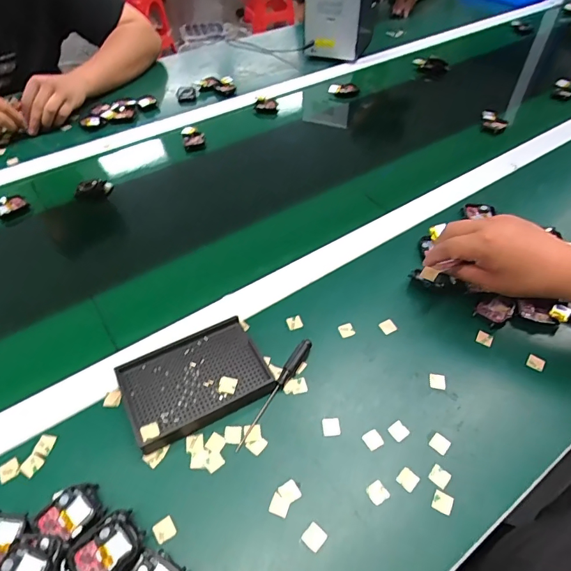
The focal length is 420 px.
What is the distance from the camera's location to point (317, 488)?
367 mm

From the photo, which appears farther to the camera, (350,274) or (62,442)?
(350,274)

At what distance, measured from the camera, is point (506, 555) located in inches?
13.53

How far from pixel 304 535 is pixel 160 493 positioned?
128 mm

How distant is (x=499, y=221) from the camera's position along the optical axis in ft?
1.380

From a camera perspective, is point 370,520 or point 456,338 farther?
point 456,338

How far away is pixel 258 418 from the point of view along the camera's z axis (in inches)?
15.99

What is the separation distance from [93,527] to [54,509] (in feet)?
0.130

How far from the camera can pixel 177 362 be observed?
1.408 feet

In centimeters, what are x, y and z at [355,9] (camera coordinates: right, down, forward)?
(15.4, -60.7, 92.2)

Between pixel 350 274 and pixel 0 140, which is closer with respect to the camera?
pixel 350 274

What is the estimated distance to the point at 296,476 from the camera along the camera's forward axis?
37.2 centimetres

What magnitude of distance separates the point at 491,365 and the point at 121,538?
0.381 meters

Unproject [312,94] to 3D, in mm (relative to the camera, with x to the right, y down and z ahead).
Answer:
(63, -450, 988)

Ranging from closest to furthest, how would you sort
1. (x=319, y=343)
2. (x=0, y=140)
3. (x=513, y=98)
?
(x=319, y=343), (x=0, y=140), (x=513, y=98)

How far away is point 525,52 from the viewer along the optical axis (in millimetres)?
1209

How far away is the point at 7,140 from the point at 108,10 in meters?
0.389

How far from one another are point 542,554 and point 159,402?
13.38 inches

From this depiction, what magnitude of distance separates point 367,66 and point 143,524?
0.996 metres

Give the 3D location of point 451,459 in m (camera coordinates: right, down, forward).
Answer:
(0.152, 0.159, 0.383)

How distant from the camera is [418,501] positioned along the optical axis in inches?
14.13

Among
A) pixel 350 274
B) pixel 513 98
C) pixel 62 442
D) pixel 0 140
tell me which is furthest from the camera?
pixel 513 98

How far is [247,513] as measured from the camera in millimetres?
355
